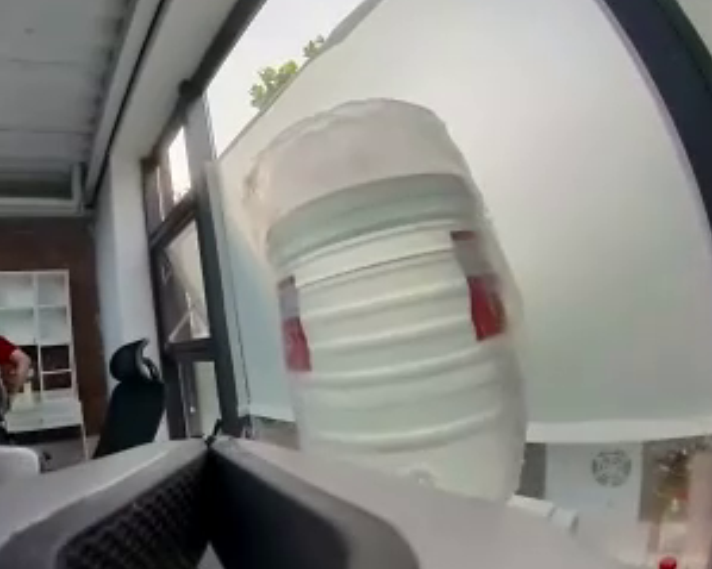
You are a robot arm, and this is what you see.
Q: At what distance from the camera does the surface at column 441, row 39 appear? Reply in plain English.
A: Somewhere near 33.1 in.
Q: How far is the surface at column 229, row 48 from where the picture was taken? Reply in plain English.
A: Maybe 57.7 in.
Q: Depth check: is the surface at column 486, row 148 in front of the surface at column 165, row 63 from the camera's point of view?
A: yes
